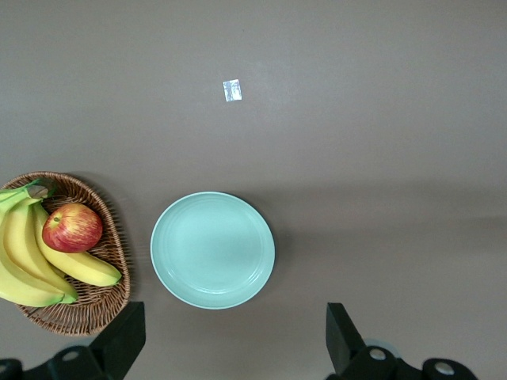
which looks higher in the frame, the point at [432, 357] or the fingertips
the fingertips
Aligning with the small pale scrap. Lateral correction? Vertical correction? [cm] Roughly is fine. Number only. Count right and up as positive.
-3, 20
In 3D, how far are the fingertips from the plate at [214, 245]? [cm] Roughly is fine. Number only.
35
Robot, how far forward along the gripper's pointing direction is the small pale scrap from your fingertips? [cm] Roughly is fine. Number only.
32
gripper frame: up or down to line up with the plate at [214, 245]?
down
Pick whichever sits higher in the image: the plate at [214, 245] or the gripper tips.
the plate at [214, 245]
